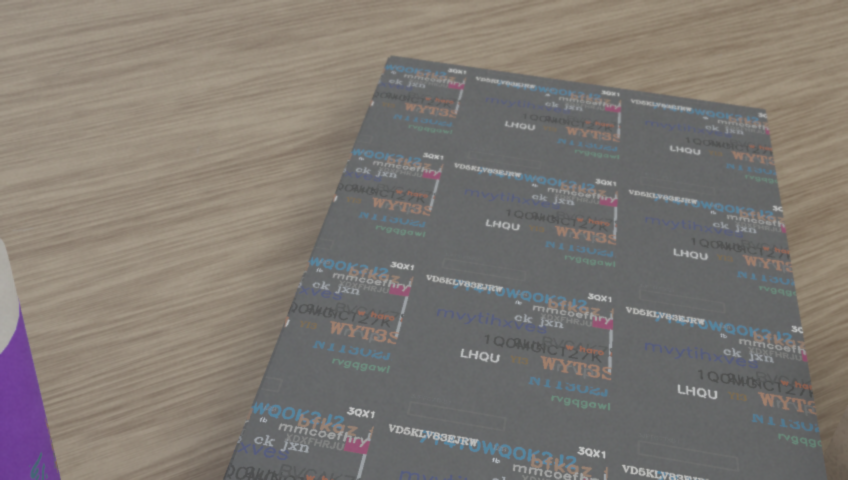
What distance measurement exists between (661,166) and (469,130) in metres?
0.07

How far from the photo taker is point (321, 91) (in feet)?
1.34

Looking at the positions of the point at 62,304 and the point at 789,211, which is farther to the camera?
the point at 789,211

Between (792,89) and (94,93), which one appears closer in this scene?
(94,93)

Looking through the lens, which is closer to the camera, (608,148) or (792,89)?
(608,148)

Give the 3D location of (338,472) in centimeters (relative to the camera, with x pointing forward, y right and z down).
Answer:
(24.7, -2.0, 5.4)

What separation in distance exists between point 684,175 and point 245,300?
0.15m

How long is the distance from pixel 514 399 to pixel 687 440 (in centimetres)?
4.4

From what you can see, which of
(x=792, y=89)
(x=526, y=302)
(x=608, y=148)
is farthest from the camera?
(x=792, y=89)

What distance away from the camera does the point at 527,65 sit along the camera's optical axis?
1.428 feet

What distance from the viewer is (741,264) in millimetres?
317

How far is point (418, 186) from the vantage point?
33.7 cm

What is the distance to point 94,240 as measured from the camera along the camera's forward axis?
0.33 metres

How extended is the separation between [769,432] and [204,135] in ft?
0.72

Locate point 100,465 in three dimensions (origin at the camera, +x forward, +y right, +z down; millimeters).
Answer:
(265, -81, 56)

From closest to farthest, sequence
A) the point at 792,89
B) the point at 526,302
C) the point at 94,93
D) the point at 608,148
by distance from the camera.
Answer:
the point at 526,302, the point at 608,148, the point at 94,93, the point at 792,89

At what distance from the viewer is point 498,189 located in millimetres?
338

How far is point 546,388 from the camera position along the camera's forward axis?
273mm

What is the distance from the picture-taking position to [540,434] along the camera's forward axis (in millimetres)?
260

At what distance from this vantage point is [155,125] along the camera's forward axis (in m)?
0.38

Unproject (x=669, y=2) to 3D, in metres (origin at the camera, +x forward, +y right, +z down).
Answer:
(0.490, 0.114, -0.110)

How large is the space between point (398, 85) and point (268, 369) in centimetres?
14.6

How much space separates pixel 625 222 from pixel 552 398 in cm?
8.1
